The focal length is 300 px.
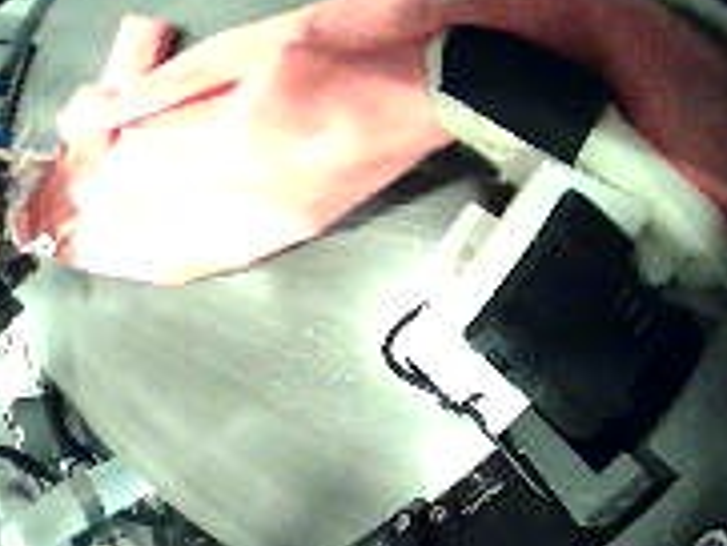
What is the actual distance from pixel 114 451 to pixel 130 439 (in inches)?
3.53

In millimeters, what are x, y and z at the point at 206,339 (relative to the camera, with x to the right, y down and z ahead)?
(-122, 49, 213)

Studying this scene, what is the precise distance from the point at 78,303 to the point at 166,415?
0.782 feet

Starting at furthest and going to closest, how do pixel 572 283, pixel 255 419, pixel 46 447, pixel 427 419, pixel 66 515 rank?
pixel 46 447, pixel 66 515, pixel 255 419, pixel 427 419, pixel 572 283

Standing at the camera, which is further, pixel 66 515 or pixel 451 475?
pixel 66 515

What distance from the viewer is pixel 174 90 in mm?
201

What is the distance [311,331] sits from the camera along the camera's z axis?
17.9 cm

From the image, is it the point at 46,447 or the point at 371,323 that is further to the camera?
the point at 46,447

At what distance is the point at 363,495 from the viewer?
16.7cm

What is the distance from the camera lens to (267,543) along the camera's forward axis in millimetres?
199

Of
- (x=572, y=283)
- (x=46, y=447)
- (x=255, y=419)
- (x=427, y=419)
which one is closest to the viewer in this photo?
(x=572, y=283)

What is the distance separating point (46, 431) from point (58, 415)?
121 millimetres

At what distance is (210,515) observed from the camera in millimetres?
227

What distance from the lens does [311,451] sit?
181 mm

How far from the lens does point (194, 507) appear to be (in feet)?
0.776

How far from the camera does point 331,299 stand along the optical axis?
0.573 ft

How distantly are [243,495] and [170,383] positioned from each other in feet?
0.419

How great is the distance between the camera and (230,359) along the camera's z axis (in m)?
0.204

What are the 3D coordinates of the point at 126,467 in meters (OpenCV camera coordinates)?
(-0.431, 0.344, 0.368)

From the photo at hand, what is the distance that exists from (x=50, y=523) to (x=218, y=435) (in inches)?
16.82

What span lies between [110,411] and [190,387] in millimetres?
222

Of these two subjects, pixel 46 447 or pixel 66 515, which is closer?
pixel 66 515

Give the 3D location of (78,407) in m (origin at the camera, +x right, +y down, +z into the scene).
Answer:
(-0.499, 0.214, 0.346)
